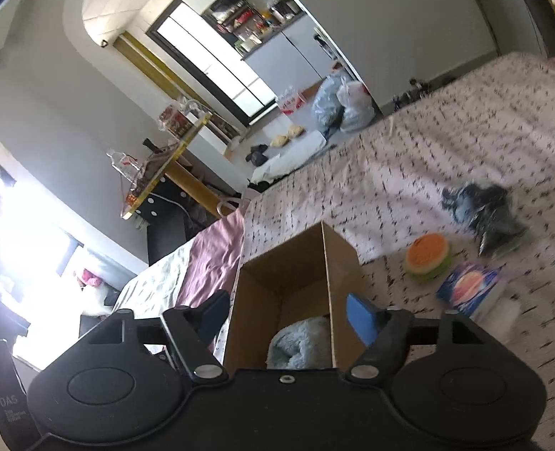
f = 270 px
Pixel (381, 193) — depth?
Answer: 42.7 cm.
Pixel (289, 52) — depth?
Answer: 212.1 cm.
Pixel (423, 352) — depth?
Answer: 20.4 cm.
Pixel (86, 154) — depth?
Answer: 141.9 cm.
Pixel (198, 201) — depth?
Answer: 110.7 cm.
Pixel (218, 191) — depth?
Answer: 180.4 cm.
